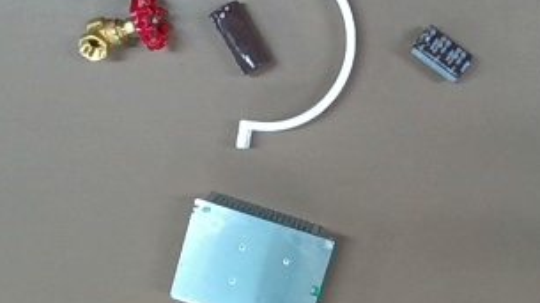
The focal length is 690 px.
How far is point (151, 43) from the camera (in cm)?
59.6
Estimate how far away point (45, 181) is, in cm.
66.2
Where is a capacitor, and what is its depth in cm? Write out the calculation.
Position in the image: (241, 36)
Edges: (224, 4), (261, 72)
Apparent span = sqrt((261 - 224)^2 + (72 - 4)^2) = 77 px
True span: about 6.8 cm
Distance = focal length * true span / apparent span = 690 * 6.8 / 77 = 60.9 cm
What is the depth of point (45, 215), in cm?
66.7
